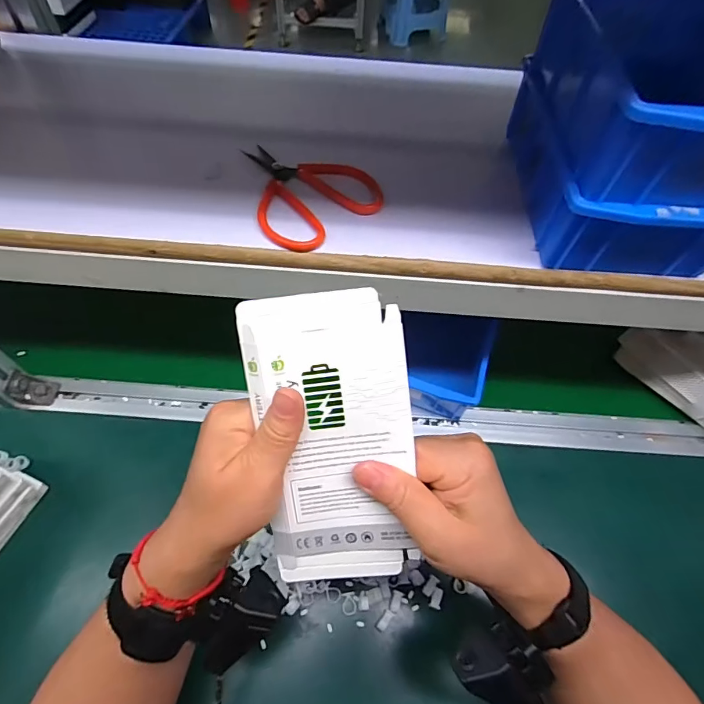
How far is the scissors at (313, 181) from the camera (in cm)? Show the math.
Opposite edges: (243, 154), (379, 184)
Real span parallel to the image plane ~ 11.2 cm
Apparent span = sqrt((379 - 243)**2 + (184 - 154)**2) = 139 px
Focal length ~ 440 px
Depth = focal length * real span / apparent span = 440 * 11.2 / 139 = 35.5 cm
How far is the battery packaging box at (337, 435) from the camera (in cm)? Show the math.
Opposite edges: (314, 293), (352, 578)
Real span parallel to the image plane ~ 16.3 cm
Apparent span = sqrt((352 - 314)**2 + (578 - 293)**2) = 288 px
Depth = focal length * real span / apparent span = 440 * 16.3 / 288 = 24.9 cm
